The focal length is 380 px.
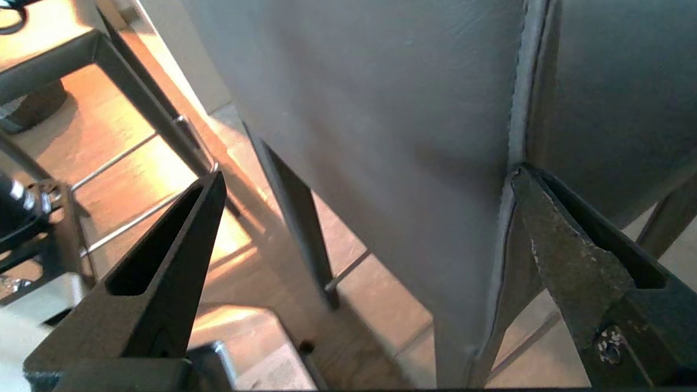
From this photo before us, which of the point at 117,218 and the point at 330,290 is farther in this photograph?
the point at 117,218

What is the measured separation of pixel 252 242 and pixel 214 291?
15.7cm

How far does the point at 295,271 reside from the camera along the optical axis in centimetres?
93.8

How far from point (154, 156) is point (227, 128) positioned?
0.267 meters

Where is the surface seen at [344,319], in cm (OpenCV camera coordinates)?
(-0.9, 27.3, 83.4)

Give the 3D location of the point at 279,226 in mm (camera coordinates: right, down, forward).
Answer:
(-189, 83, 1037)

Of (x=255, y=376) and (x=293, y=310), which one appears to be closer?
(x=255, y=376)

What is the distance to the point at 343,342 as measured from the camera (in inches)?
31.52

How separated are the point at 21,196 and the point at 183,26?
897mm

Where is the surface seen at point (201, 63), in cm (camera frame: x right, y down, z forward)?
(-50.8, -45.9, 129.0)

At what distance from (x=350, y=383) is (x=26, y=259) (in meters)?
0.577

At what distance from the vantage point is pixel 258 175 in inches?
46.06

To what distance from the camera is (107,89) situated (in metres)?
1.638

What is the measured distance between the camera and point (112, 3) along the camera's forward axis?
1.981m

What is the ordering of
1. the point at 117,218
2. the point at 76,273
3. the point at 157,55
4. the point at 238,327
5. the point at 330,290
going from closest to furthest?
the point at 76,273, the point at 238,327, the point at 330,290, the point at 117,218, the point at 157,55

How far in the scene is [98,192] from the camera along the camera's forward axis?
122.9 cm

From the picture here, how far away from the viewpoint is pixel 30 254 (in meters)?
0.481

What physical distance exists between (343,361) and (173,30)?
1106 millimetres

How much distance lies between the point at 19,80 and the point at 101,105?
3.466ft

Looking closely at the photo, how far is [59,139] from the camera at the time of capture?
1471 millimetres

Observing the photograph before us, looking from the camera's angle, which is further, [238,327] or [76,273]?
[238,327]

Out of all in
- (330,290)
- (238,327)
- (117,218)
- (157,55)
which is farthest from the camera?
(157,55)

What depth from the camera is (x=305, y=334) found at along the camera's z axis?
82.9cm
